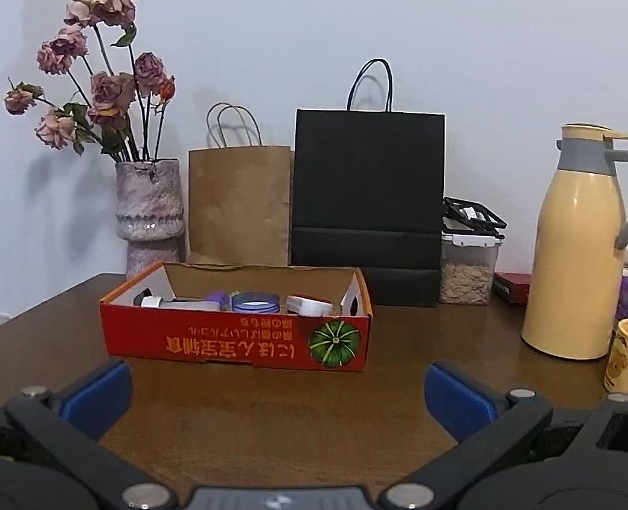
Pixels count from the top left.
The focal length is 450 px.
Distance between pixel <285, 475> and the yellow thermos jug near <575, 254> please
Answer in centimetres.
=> 43.9 cm
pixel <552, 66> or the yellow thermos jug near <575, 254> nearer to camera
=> The yellow thermos jug near <575, 254>
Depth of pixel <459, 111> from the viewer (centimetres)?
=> 79.2 cm
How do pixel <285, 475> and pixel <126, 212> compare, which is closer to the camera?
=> Pixel <285, 475>
